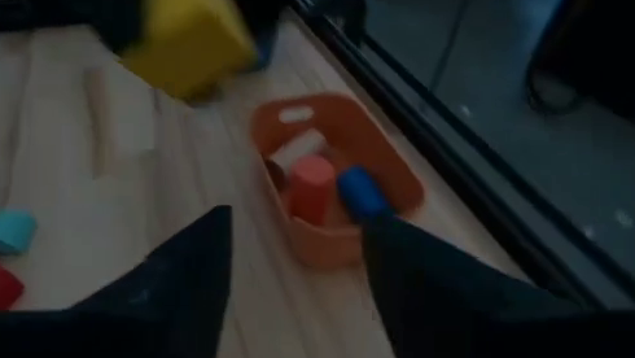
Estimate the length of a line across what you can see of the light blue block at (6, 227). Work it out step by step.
Real size ≈ 3.5 cm
Edges: (5, 255), (7, 209)
Size in pixels = √((7 - 5)² + (255 - 209)²) = 46 px
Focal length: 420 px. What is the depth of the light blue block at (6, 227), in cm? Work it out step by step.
Depth = focal length × real size / size in pixels = 420 × 3.5 / 46 = 32.0 cm
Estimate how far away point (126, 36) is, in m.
0.106
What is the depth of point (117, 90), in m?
0.497
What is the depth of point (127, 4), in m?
0.107
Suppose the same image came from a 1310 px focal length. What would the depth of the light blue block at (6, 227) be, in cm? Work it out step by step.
Depth = focal length × real size / size in pixels = 1310 × 3.5 / 46 = 99.7 cm
